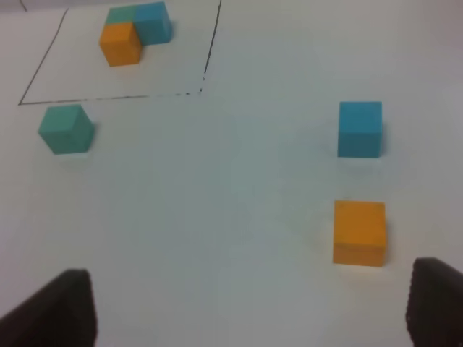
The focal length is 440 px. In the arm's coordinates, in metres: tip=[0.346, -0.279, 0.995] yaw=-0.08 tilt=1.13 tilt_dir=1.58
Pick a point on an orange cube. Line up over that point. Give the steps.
Orange cube: pixel (359, 233)
Going straight down, the gripper lands: below the picture
Gap right in the picture ~ 0.070 m
Gap up in the picture ~ 0.140 m
Picture right, in the arm's axes = (cos(yaw), sin(yaw)) = (cos(-0.08), sin(-0.08)) = (0.997, -0.080)
Picture up, in the arm's axes = (-sin(yaw), cos(yaw)) = (0.080, 0.997)
Move = gap right * picture right + gap up * picture up = 0.070 * (0.997, -0.080) + 0.140 * (0.080, 0.997) = (0.081, 0.134) m
Goal = tip + move = (0.346, -0.279) + (0.081, 0.134) = (0.427, -0.145) m
Distance to move = sqrt(0.081**2 + 0.134**2) = 0.157 m
Already lined up (within 0.02 m)? 0.157 >= 0.02, so no
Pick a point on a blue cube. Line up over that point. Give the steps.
Blue cube: pixel (359, 129)
Going straight down, the gripper lands: below the picture
Gap right in the picture ~ 0.093 m
Gap up in the picture ~ 0.247 m
Picture right, in the arm's axes = (cos(yaw), sin(yaw)) = (cos(-0.08), sin(-0.08)) = (0.997, -0.080)
Picture up, in the arm's axes = (-sin(yaw), cos(yaw)) = (0.080, 0.997)
Move = gap right * picture right + gap up * picture up = 0.093 * (0.997, -0.080) + 0.247 * (0.080, 0.997) = (0.112, 0.239) m
Goal = tip + move = (0.346, -0.279) + (0.112, 0.239) = (0.458, -0.040) m
Distance to move = sqrt(0.112**2 + 0.239**2) = 0.264 m
Already lined up (within 0.02 m)? 0.264 >= 0.02, so no
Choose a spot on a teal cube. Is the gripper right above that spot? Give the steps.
Teal cube: pixel (66, 129)
Going straight down, the gripper lands: below the picture
Gap right in the picture ~ -0.206 m
Gap up in the picture ~ 0.297 m
Picture right, in the arm's axes = (cos(yaw), sin(yaw)) = (cos(-0.08), sin(-0.08)) = (0.997, -0.080)
Picture up, in the arm's axes = (-sin(yaw), cos(yaw)) = (0.080, 0.997)
Move = gap right * picture right + gap up * picture up = -0.206 * (0.997, -0.080) + 0.297 * (0.080, 0.997) = (-0.182, 0.313) m
Goal = tip + move = (0.346, -0.279) + (-0.182, 0.313) = (0.164, 0.034) m
Distance to move = sqrt((-0.182)**2 + 0.313**2) = 0.362 m
Lined up (within 0.02 m)? 0.362 >= 0.02, so no
